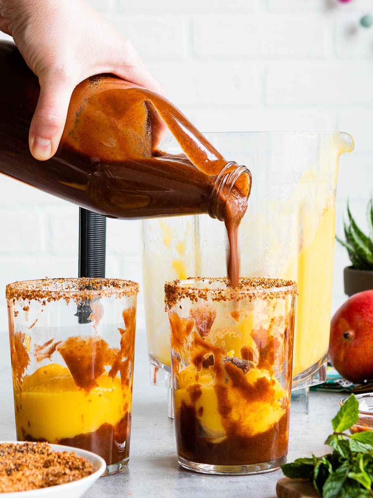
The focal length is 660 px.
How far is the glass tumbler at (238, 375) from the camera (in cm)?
51.9
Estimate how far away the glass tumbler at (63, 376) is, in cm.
52.7
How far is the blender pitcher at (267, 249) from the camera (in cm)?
66.5
